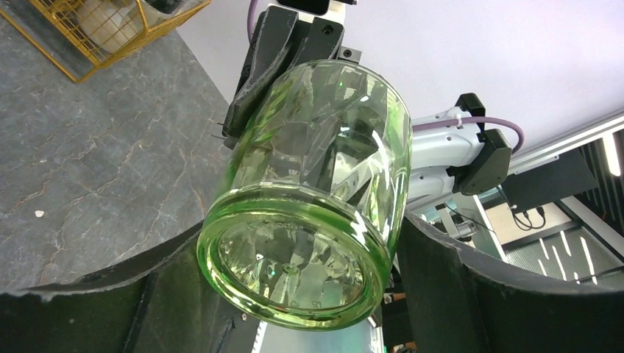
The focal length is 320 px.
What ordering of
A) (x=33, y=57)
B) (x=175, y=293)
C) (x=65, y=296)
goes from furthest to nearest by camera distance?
(x=33, y=57), (x=175, y=293), (x=65, y=296)

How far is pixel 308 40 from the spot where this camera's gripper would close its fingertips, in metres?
0.119

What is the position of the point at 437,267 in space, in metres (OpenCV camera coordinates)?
(0.036, 0.027, 0.095)

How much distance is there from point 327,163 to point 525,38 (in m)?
0.728

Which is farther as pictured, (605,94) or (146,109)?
(605,94)

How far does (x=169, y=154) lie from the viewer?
46.3 centimetres

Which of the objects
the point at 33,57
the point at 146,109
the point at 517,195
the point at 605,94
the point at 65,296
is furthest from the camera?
the point at 517,195

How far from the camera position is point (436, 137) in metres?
0.373

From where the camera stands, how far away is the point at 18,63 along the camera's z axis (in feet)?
1.057

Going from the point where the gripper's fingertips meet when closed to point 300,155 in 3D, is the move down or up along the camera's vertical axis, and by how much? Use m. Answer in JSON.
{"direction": "up", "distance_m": 0.026}

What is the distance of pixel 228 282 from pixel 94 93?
1.323ft

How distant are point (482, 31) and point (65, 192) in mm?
733

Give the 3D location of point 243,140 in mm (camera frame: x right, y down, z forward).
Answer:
(-28, -14, 120)

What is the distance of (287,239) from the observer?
10.3 cm

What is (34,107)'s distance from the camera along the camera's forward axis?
31.8 cm

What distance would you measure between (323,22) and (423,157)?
0.748 ft

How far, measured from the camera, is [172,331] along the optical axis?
8.5cm

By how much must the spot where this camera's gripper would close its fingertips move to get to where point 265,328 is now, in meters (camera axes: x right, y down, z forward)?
(-0.076, 0.211, 0.329)

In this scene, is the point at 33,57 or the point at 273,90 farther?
the point at 33,57

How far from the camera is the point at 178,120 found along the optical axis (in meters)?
0.518

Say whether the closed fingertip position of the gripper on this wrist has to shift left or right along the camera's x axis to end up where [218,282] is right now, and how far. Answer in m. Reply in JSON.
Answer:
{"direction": "left", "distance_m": 0.031}

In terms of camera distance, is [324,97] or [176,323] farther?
[324,97]

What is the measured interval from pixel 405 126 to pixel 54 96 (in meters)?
0.388

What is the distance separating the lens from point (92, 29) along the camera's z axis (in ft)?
1.180

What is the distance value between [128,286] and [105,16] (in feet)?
1.330

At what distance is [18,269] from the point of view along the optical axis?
0.822 feet

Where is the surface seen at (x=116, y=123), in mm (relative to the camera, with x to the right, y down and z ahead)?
(-255, -67, 400)
